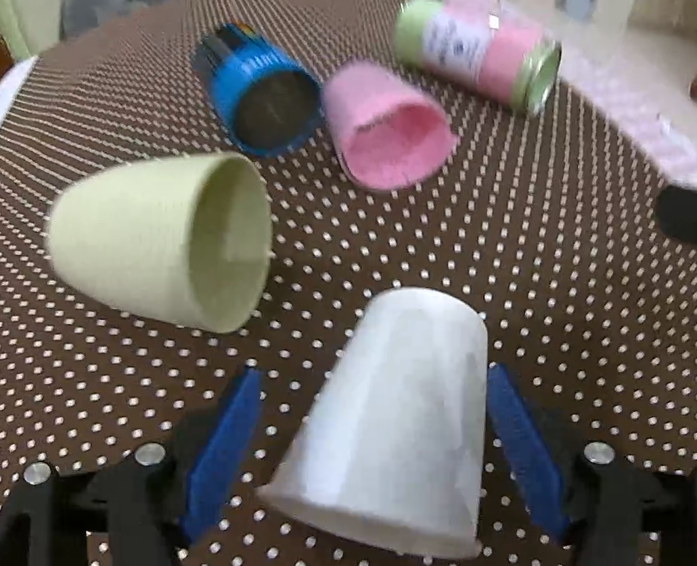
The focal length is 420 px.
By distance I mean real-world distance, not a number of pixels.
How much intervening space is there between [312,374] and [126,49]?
0.473 meters

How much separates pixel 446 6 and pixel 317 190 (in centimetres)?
19.8

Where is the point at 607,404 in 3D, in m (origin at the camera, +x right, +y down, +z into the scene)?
(0.126, 0.062, 0.170)

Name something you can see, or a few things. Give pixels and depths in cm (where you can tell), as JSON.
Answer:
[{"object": "dotted brown tablecloth", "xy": [536, 231], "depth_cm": 23.0}, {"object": "pink-and-green jar", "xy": [476, 52], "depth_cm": 26.8}, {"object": "blue can", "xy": [260, 96], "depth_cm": 23.5}, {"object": "white cup", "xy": [401, 420]}, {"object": "pink cup", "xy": [388, 130], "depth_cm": 23.9}, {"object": "pale green cup", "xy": [165, 245], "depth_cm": 14.1}]

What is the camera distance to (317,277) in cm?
21.6

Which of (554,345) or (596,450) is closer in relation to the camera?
(596,450)

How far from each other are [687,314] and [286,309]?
0.780 feet

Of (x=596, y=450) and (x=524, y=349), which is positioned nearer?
(x=596, y=450)

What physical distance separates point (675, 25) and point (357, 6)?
13.973 ft

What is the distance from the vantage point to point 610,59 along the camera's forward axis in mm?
1928

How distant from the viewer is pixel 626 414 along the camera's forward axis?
166 millimetres

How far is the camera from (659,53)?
2.136m

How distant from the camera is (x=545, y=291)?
207 millimetres

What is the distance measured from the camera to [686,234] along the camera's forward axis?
0.319 feet

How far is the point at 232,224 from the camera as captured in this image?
0.209m

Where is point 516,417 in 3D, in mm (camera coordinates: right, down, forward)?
(39, 32, 88)

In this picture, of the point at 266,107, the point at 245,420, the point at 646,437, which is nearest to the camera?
the point at 245,420

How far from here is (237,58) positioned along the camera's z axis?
0.776 ft
